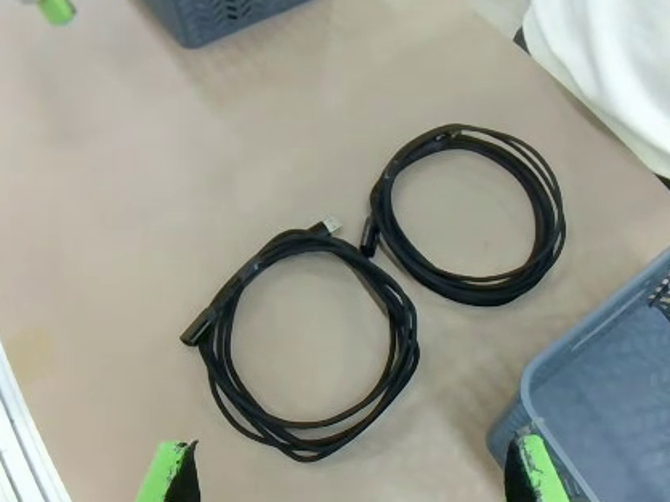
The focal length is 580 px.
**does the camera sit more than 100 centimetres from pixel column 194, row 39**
no

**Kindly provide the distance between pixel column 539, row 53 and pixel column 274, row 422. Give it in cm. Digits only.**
47.5

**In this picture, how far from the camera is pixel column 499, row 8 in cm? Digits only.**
206.2

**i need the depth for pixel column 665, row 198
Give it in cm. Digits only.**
50.9

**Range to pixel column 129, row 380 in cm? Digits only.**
42.4

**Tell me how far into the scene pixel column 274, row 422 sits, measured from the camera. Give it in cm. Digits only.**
40.1

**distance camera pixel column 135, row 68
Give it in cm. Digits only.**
58.5

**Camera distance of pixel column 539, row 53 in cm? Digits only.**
59.2

